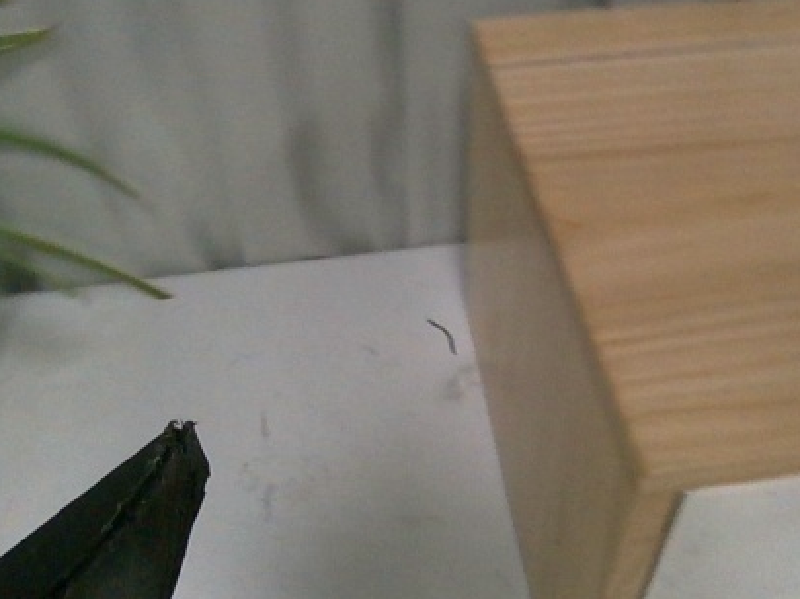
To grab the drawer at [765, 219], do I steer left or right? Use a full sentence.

With respect to the fingers, the drawer at [765, 219] is located on the right.

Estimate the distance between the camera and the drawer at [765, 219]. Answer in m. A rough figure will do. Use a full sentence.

The drawer at [765, 219] sits 0.27 m from the camera.

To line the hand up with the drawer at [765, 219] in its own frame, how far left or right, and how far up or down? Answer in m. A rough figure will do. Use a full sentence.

To center the drawer at [765, 219] on the tool axis, the gripper moves 0.11 m to the right and 0.05 m down.

